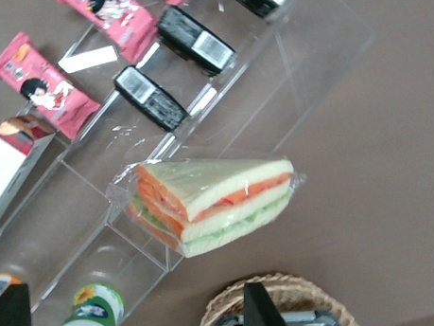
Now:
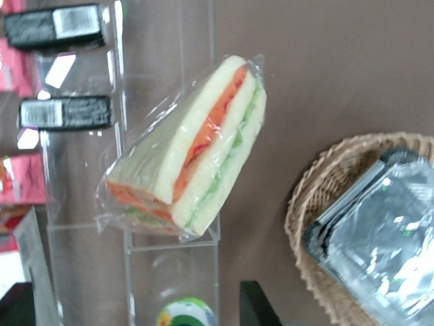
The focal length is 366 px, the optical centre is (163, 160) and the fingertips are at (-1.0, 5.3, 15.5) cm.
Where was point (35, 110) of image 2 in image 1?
[134, 79]
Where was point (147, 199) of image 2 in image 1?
[171, 205]
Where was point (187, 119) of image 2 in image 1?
[236, 178]
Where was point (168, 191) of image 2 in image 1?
[194, 212]
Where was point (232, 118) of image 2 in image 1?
[258, 201]
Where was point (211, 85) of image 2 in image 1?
[263, 168]
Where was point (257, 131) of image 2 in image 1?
[265, 222]
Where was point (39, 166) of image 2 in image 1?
[88, 111]
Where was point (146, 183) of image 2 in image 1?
[181, 194]
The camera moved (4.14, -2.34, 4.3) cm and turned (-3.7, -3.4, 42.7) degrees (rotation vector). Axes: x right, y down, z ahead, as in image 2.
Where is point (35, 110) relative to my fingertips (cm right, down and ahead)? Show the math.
Match in image 1: (134, 79)
Lens distortion: small
Without the rotation = (134, 79) rotated by (3.7, 3.4, -42.7) degrees = (98, 91)
Shift in x = 98 - 35 = 63 px
Pixels from centre = 98 - 163 = -65 px
Depth = (focal length · move right - pixels from centre · move ahead) / shift = (366 · 4.14 - (-65) · 4.3) / 63 = (1515.24 - (-279.5)) / 63 = 1794.74 / 63 = 28.5 cm
Right of the camera = (x - centre x) · depth / focal length = (35 - 163) · 28.5 / 366 = -10.0 cm
Down from the camera = (y - centre y) · depth / focal length = (110 - 160) · 28.5 / 366 = -3.9 cm
From the fingertips = (right, down, depth) - fingertips = (-10.0, -3.9, 28.5) - (-1.0, 5.3, 15.5) = (-9.0, -9.2, 13.0) cm
Between the fingers? no
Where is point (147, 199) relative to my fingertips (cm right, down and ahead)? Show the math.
Match in image 1: (171, 205)
Lens distortion: small
Without the rotation = (171, 205) rotated by (3.7, 3.4, -42.7) degrees = (211, 158)
Shift in x = 211 - 147 = 64 px
Pixels from centre = 211 - 163 = 48 px
Depth = (focal length · move right - pixels from centre · move ahead) / shift = (366 · 4.14 - 48 · 4.3) / 64 = (1515.24 - 206.4) / 64 = 1308.84 / 64 = 20.5 cm
Right of the camera = (x - centre x) · depth / focal length = (147 - 163) · 20.5 / 366 = -0.9 cm
Down from the camera = (y - centre y) · depth / focal length = (199 - 160) · 20.5 / 366 = 2.2 cm
From the fingertips = (right, down, depth) - fingertips = (-0.9, 2.2, 20.5) - (-1.0, 5.3, 15.5) = (0.1, -3.1, 5.0) cm
Between the fingers? no
